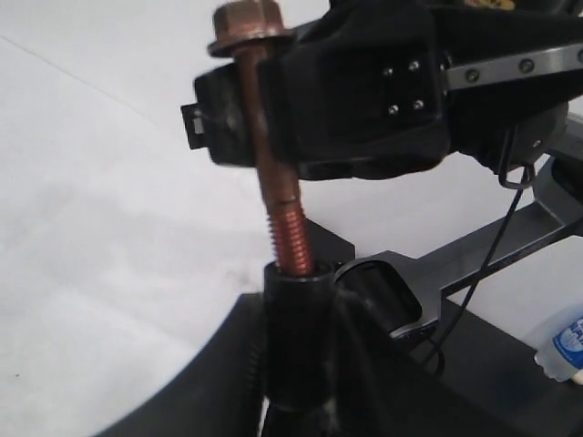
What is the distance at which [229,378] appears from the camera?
77mm

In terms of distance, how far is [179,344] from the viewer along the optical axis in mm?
454

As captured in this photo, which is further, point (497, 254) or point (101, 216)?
point (101, 216)

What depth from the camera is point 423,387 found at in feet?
0.241

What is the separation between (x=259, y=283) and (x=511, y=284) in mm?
366

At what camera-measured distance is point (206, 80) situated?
11.2 cm

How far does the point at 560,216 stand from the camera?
1.228 ft

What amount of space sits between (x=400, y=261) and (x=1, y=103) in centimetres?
52.8

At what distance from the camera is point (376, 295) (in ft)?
1.177

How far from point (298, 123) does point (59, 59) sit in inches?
27.23

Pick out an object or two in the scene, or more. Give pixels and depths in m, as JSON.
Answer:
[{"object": "long copper-coloured bolt", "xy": [266, 164], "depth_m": 0.104}, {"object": "short black cylindrical sleeve", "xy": [296, 319], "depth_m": 0.101}]

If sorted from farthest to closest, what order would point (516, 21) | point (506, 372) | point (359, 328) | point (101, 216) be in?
point (506, 372)
point (101, 216)
point (516, 21)
point (359, 328)

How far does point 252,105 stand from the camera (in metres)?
0.103

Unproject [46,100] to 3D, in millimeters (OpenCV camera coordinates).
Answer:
(-338, -136, 625)

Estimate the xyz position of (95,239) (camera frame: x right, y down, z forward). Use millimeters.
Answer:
(-215, 45, 494)

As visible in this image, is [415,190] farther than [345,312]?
Yes

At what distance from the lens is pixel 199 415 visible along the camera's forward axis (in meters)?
0.065

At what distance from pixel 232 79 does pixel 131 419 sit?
0.073m
